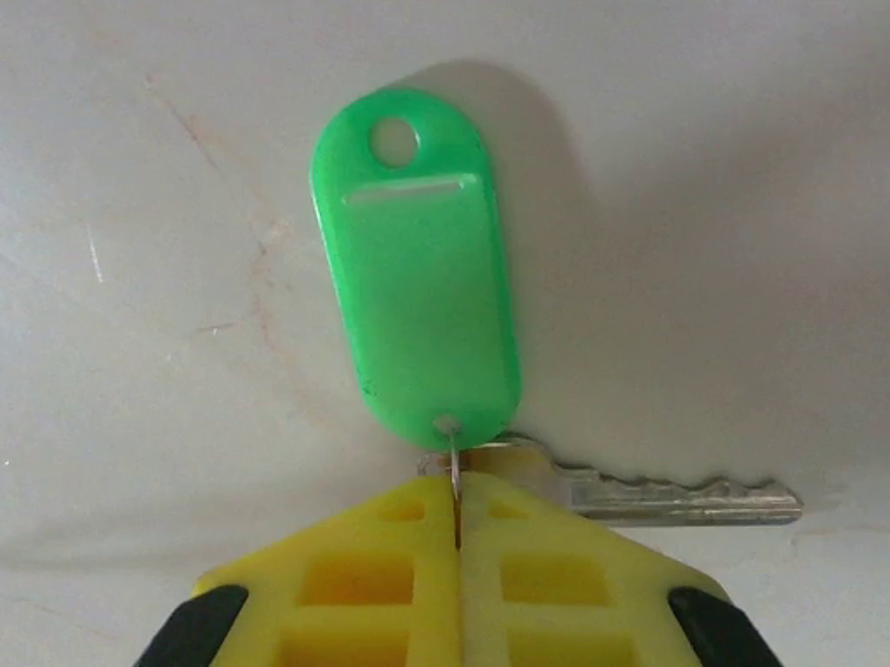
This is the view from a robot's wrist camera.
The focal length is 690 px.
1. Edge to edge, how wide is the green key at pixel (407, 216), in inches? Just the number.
0.9
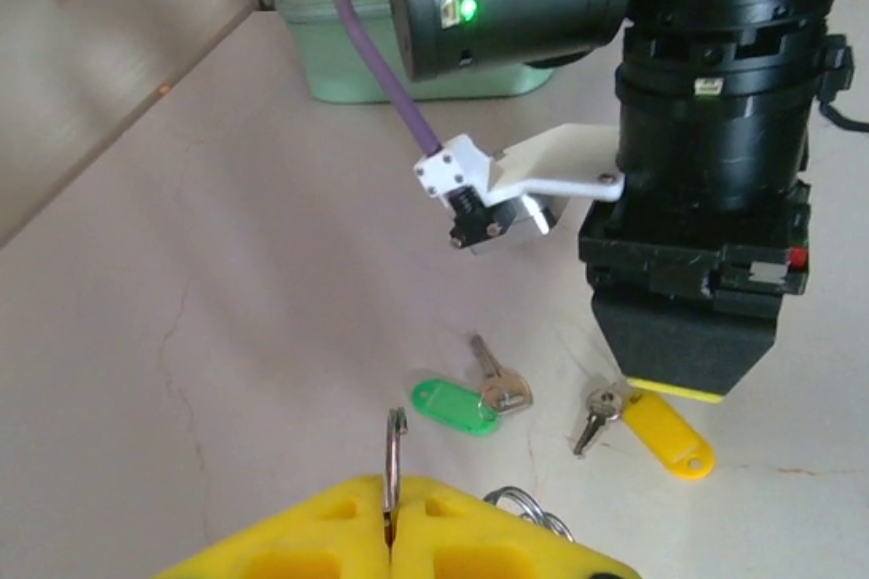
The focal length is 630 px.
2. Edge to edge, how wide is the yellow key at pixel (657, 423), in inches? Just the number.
0.8
